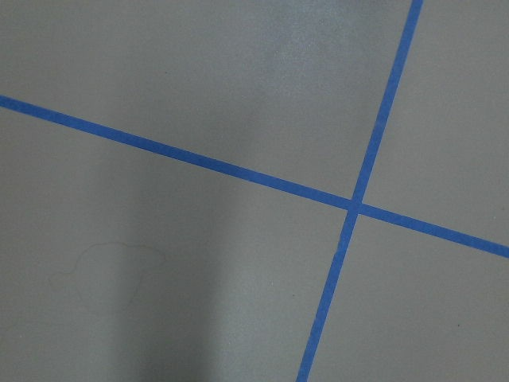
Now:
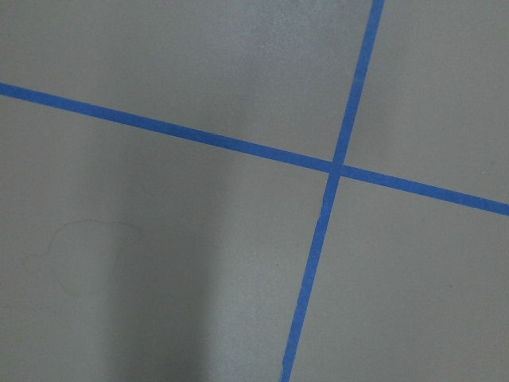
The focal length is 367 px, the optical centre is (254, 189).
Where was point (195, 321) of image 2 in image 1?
[211, 345]
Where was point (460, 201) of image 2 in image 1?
[472, 244]
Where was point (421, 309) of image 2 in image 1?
[429, 345]
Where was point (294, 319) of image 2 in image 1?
[307, 349]
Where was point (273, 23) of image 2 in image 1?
[302, 66]
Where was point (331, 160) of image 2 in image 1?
[350, 198]
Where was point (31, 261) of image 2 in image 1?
[58, 279]
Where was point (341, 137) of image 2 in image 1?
[361, 177]
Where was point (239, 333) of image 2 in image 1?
[253, 359]
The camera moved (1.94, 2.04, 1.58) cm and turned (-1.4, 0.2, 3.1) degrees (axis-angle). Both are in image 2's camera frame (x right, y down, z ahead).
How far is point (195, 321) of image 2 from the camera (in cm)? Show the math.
Same point in image 1: (211, 345)
Lens distortion: small
Without the rotation = (211, 345) rotated by (1.4, -0.2, -3.1) degrees = (218, 337)
Shift in x = 218 - 195 = 23 px
Pixels from centre = 218 - 254 = -36 px
Depth = (focal length * move right - pixels from centre * move ahead) / shift = (367 * 1.94 - (-36) * 1.58) / 23 = (711.98 - (-56.88)) / 23 = 768.86 / 23 = 33.4 cm
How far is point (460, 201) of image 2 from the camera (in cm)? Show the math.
Same point in image 1: (472, 244)
Lens distortion: small
Without the rotation = (472, 244) rotated by (1.4, -0.2, -3.1) degrees = (472, 223)
Shift in y = 223 - 201 = 22 px
Pixels from centre = 223 - 189 = 34 px
Depth = (focal length * move down - pixels from centre * move ahead) / shift = (367 * 2.04 - 34 * 1.58) / 22 = (748.68 - 53.72) / 22 = 694.96 / 22 = 31.6 cm
